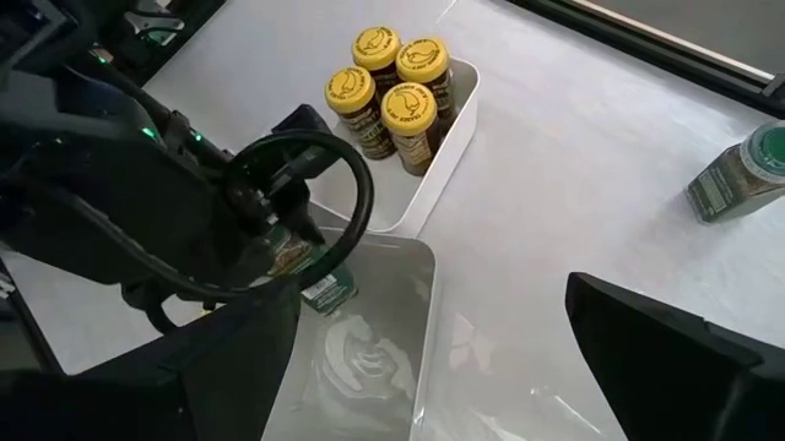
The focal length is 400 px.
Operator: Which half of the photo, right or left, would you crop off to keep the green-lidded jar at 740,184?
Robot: left
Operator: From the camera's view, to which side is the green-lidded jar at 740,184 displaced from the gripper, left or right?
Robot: right
